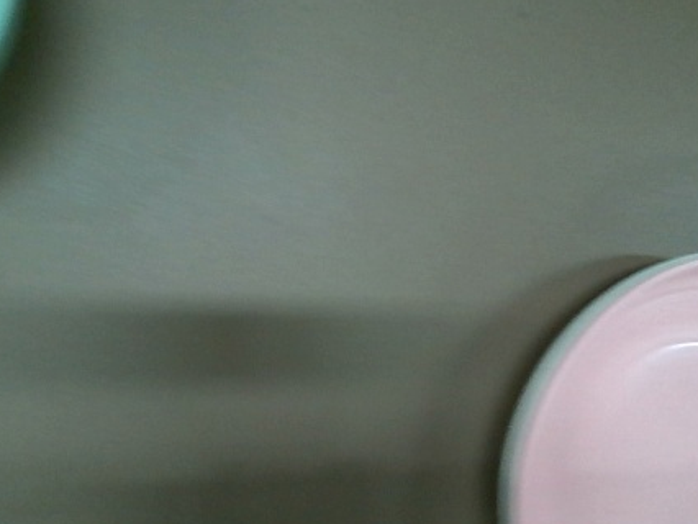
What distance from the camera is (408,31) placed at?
257mm

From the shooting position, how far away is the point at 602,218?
276mm

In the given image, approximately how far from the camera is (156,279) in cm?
24.0

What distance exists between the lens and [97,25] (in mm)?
232

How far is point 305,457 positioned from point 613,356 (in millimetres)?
138

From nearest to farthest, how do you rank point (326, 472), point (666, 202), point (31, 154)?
point (31, 154) < point (326, 472) < point (666, 202)

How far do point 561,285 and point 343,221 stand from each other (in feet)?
0.325

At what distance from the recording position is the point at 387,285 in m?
0.257

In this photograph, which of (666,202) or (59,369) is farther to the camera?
(666,202)

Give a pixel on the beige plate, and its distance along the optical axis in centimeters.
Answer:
[520, 428], 25.8 centimeters

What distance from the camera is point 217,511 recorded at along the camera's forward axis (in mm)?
245

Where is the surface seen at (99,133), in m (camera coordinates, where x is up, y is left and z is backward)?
(0.046, 0.090, -0.234)

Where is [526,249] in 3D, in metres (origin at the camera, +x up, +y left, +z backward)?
(0.005, -0.075, -0.269)

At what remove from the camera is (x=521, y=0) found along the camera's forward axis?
266 millimetres

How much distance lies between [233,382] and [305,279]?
0.049 meters

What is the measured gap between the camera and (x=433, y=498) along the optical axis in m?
0.263

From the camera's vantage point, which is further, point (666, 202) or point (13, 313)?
point (666, 202)

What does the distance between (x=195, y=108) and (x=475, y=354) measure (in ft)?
0.485
